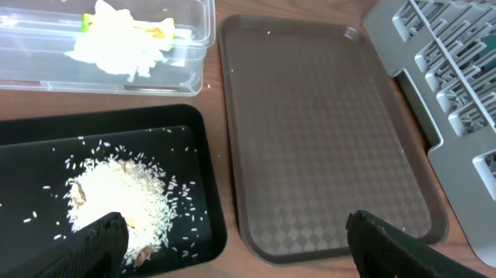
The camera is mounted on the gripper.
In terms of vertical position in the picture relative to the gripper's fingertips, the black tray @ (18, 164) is further up.
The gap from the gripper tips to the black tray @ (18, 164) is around 32.2 centimetres.
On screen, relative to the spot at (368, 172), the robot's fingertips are lower.
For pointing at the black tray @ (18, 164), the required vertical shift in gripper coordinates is down.
